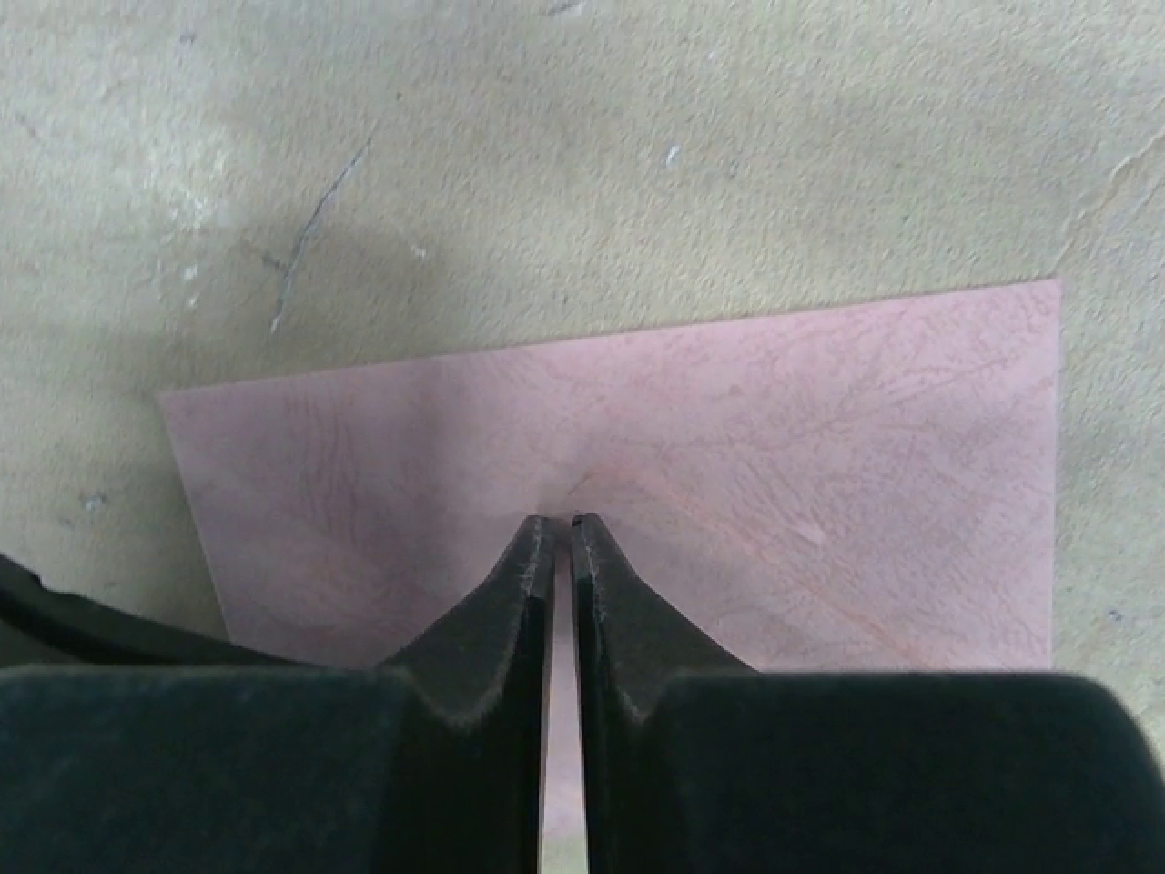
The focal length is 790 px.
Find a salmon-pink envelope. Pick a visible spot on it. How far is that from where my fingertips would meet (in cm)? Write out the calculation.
Where the fingertips would meet: at (561, 588), depth ≈ 14.8 cm
Salmon-pink envelope: at (805, 454), depth ≈ 14.8 cm
Forward = object depth − fingertip depth = 14.8 − 14.8 = 0.0 cm
Right of the fingertips ≈ 4.6 cm
Down from the fingertips ≈ -2.5 cm
Straight-line distance = √(forward² + right² + down²) = √(0.0² + 4.6² + (-2.5)²) = 5.2 cm
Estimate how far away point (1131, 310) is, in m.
0.139
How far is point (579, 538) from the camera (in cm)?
14.6
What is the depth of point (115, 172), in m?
0.137
